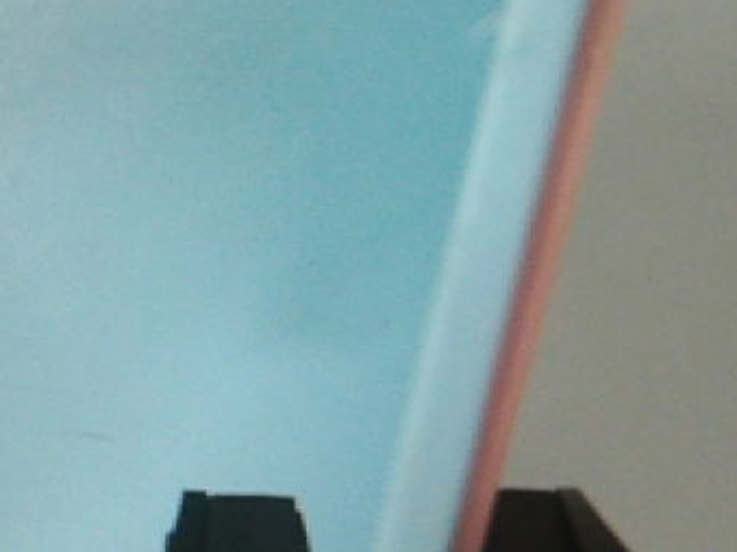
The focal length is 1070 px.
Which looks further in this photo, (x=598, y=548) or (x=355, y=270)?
(x=355, y=270)

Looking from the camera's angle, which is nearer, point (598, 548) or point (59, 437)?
point (598, 548)

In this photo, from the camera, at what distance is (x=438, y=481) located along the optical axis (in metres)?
0.099

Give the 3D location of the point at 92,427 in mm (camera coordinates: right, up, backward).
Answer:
(-49, -27, -191)

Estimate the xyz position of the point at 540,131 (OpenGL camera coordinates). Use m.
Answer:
(0.023, 0.019, -0.144)

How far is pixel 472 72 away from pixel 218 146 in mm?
46

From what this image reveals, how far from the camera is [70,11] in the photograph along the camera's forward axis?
0.183 m

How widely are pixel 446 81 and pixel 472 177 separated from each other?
0.054ft

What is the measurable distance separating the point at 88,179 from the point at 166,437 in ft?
0.155

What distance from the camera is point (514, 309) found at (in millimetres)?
127

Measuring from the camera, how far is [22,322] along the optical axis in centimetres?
19.0

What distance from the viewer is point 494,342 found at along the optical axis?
12.2 cm

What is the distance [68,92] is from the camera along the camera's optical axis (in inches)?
7.28

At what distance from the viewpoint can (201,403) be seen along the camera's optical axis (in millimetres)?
189

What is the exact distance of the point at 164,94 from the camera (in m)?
0.184

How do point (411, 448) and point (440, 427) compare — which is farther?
point (411, 448)

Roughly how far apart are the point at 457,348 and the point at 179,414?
0.245 ft

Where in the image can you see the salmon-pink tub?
[553,205]
